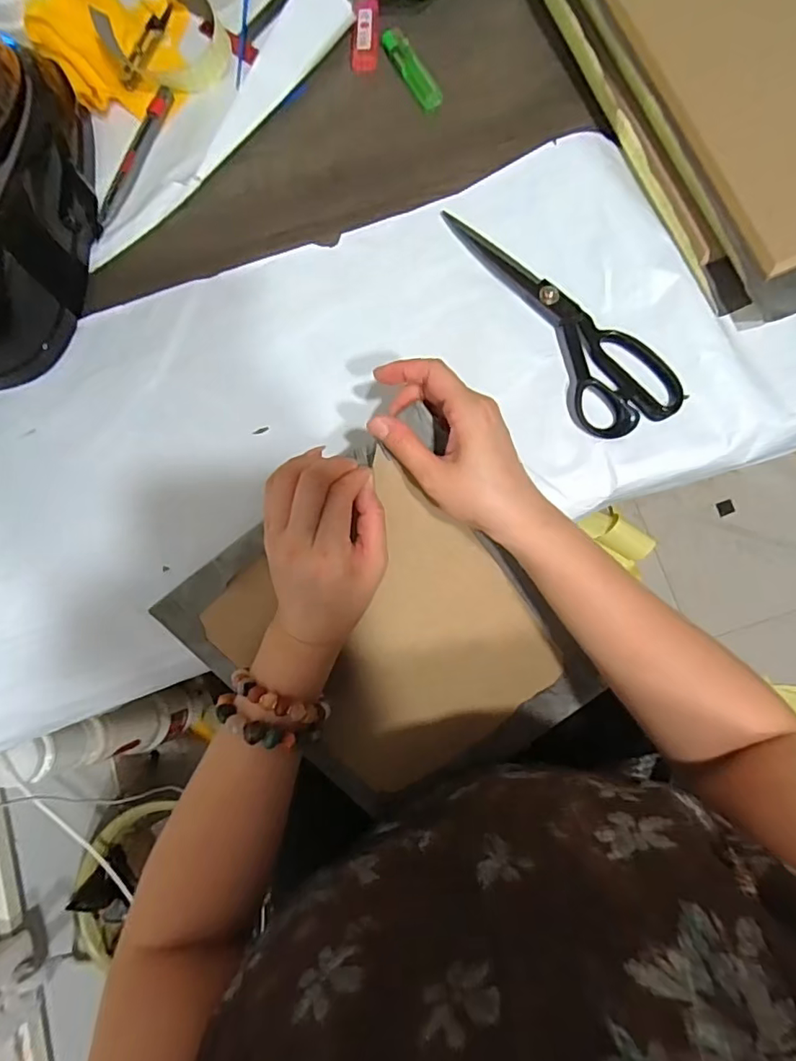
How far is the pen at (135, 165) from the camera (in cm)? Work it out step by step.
Edges: (169, 89), (100, 228)
Real size across the line of sight ≈ 13.9 cm
Size in pixels = √((169 − 100)² + (228 − 89)²) = 155 px
Focal length ≈ 540 px
Distance = focal length × real size ÷ size in pixels = 540 × 13.9 ÷ 155 = 48.4 cm
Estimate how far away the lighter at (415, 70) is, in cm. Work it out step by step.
Edges: (385, 29), (437, 109)
Real size across the line of sight ≈ 8.6 cm
Size in pixels = √((437 − 385)² + (109 − 29)²) = 95 px
Distance = focal length × real size ÷ size in pixels = 540 × 8.6 ÷ 95 = 48.9 cm
